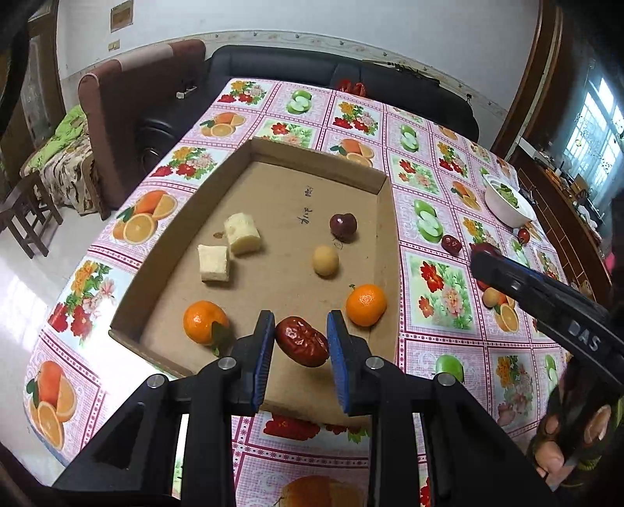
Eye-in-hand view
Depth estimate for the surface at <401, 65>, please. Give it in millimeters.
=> 1124
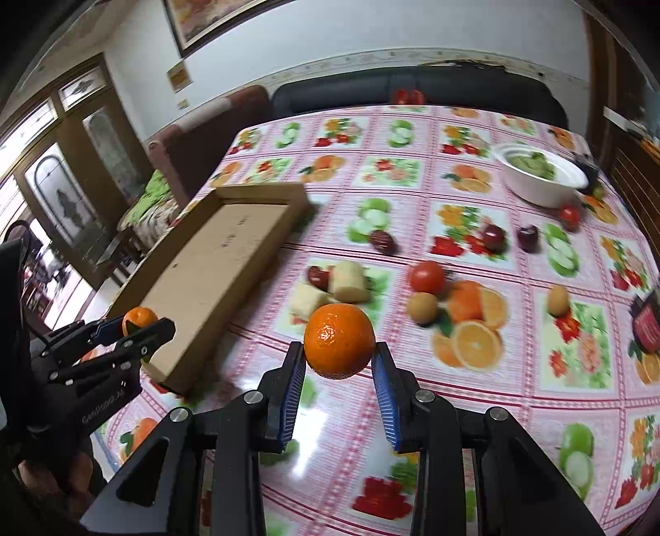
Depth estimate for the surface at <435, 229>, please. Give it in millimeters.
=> 274
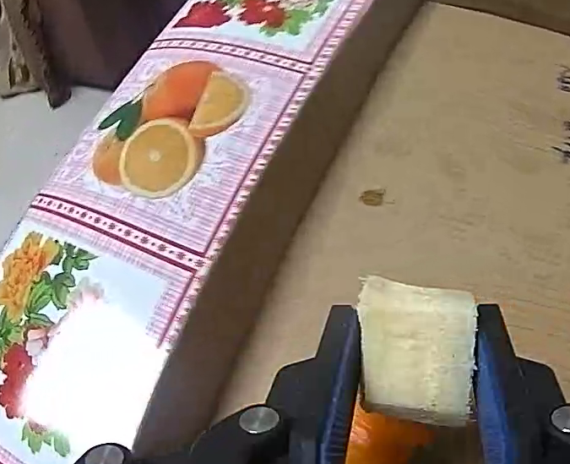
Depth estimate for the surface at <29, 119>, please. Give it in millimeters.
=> 1480
